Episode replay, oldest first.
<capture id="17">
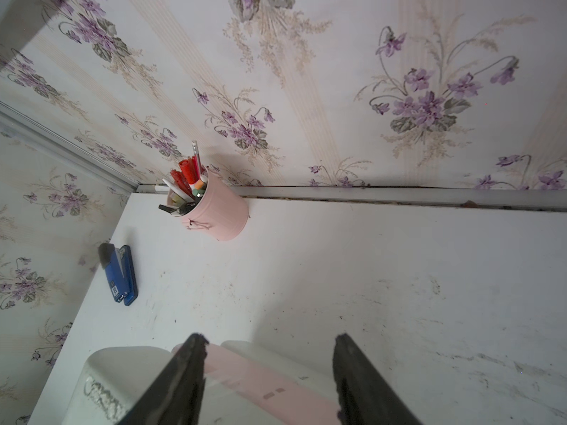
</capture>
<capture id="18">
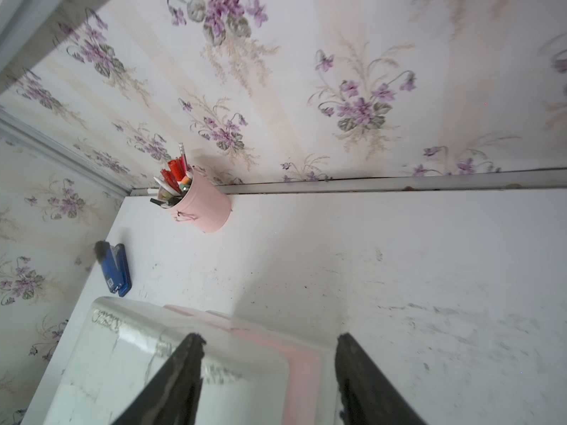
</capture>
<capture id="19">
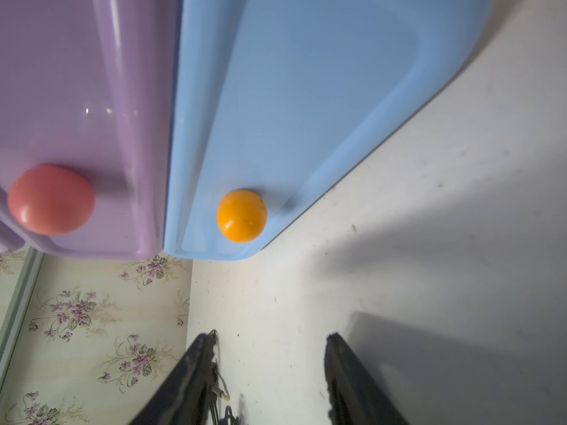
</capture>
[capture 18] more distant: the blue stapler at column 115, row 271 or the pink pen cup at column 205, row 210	The blue stapler
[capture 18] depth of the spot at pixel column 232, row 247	46.8 cm
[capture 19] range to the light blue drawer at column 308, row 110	7.1 cm
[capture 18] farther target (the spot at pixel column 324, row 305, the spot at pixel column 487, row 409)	The spot at pixel column 324, row 305
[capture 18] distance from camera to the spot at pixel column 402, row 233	35.3 cm
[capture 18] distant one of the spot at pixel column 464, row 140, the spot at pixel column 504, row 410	The spot at pixel column 464, row 140
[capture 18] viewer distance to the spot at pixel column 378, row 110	31.9 cm
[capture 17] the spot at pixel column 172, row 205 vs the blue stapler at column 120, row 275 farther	The blue stapler at column 120, row 275
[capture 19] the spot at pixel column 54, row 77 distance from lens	5.5 cm
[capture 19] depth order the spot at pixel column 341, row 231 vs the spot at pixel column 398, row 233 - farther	The spot at pixel column 341, row 231
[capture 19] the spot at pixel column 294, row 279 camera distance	14.4 cm
